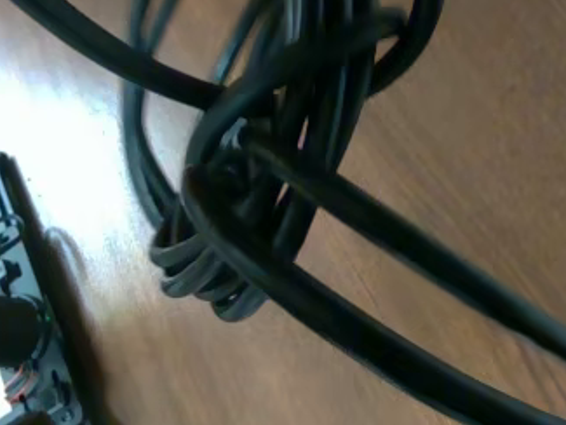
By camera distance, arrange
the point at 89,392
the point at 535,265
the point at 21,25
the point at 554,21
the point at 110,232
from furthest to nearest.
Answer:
the point at 21,25
the point at 110,232
the point at 89,392
the point at 554,21
the point at 535,265

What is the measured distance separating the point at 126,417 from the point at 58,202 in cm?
22.1

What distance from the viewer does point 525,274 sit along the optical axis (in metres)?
0.409

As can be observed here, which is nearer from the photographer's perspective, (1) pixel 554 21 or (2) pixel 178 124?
(1) pixel 554 21

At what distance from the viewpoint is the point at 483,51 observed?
1.499 feet

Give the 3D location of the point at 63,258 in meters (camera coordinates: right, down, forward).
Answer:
(-0.213, 0.045, 0.540)

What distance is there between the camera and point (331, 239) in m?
0.461

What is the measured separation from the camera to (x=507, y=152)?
1.421 ft

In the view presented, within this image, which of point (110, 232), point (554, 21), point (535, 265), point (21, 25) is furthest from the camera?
point (21, 25)

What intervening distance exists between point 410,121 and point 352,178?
6.5cm

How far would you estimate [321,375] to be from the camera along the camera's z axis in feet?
1.437

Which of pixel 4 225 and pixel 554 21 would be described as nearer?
pixel 554 21

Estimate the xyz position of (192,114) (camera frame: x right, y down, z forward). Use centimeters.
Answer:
(-8.5, -9.1, 52.8)

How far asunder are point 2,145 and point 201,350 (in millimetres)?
323

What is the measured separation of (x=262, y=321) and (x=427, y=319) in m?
0.132

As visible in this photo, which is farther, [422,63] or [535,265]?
[422,63]

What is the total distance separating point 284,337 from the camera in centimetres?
45.4

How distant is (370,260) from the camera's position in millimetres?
446

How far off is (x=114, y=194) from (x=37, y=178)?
9.8 cm

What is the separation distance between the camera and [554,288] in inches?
15.78

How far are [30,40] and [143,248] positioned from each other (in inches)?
11.26

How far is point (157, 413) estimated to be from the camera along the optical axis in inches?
18.64

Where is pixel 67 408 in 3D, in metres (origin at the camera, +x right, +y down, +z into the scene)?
(-0.185, 0.168, 0.470)
